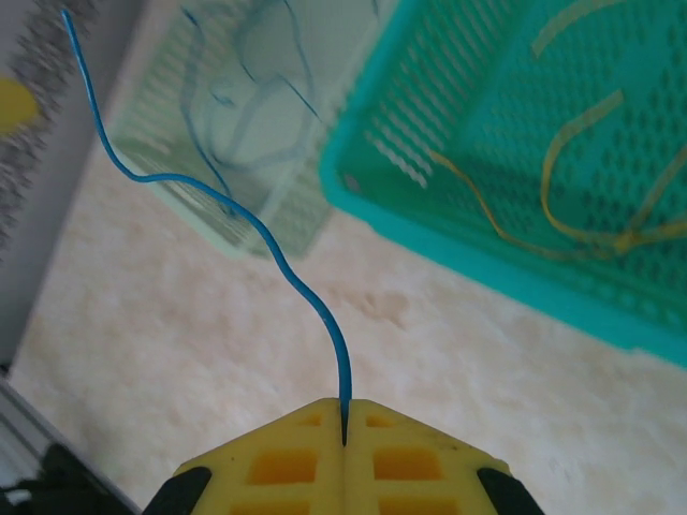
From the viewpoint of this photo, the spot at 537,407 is 28.0 cm away.
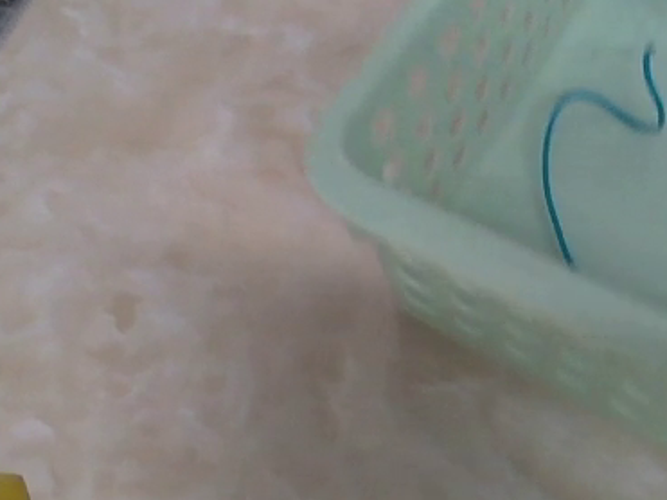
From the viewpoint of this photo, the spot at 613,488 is 17.8 cm away.
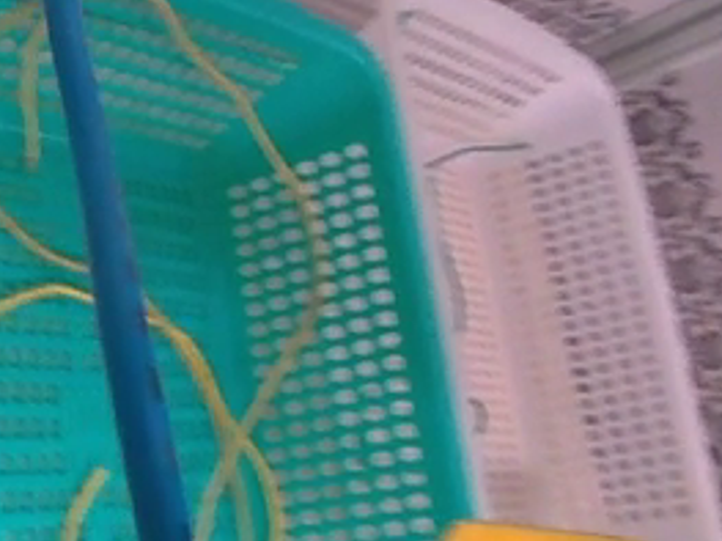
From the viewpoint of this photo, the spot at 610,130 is 75.7 cm away.
